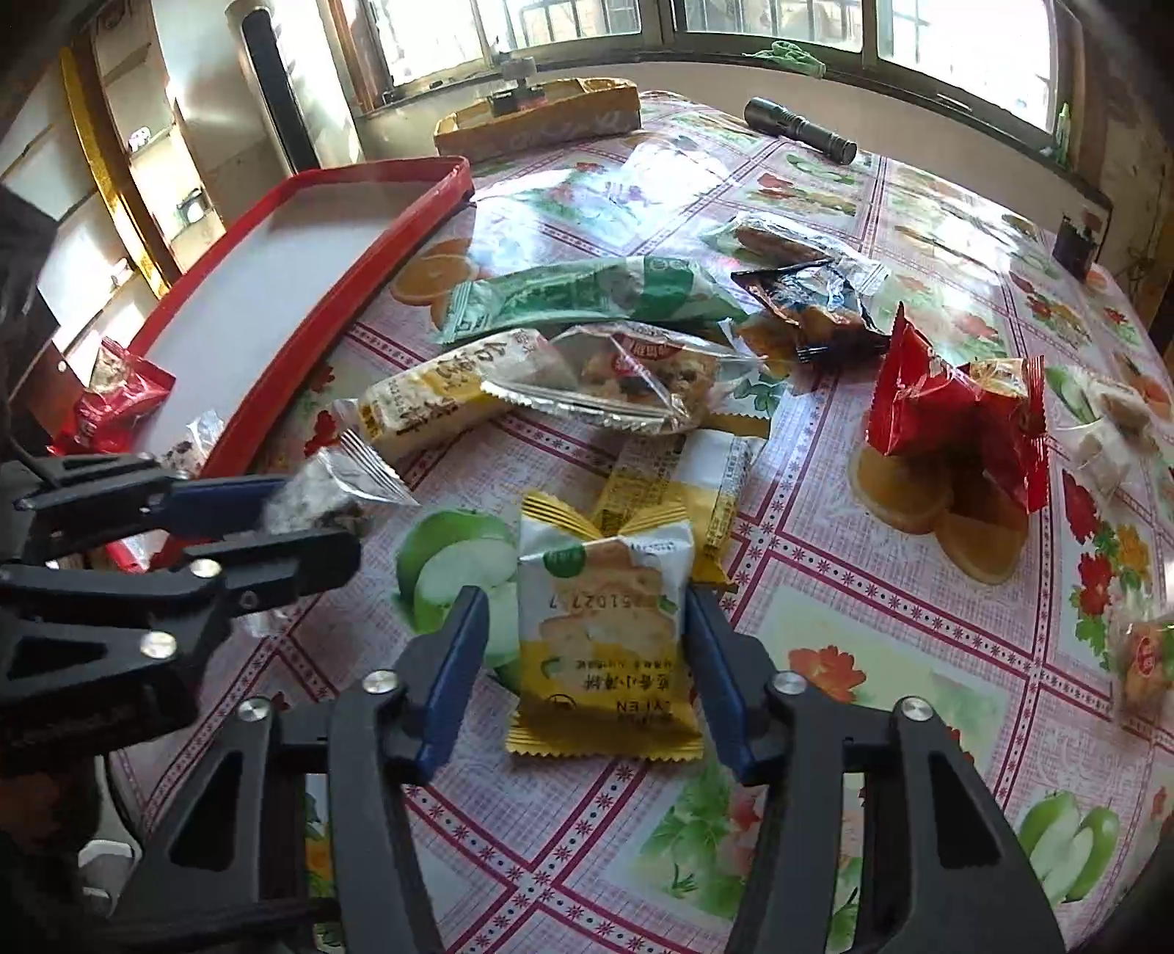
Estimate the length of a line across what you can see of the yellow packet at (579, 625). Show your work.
Actual size ≈ 3.9 cm
Endpoints: (518, 622), (681, 632)
Apparent size = √((681 - 518)² + (632 - 622)²) = 163 px
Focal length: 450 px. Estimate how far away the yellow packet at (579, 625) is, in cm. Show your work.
Depth = focal length · actual size / apparent size = 450 · 3.9 / 163 = 10.8 cm
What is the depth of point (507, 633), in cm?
12.7
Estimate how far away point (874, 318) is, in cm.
18.5
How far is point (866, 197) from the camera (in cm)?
29.0
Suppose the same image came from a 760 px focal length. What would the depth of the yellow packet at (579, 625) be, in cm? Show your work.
Depth = focal length · actual size / apparent size = 760 · 3.9 / 163 = 18.2 cm
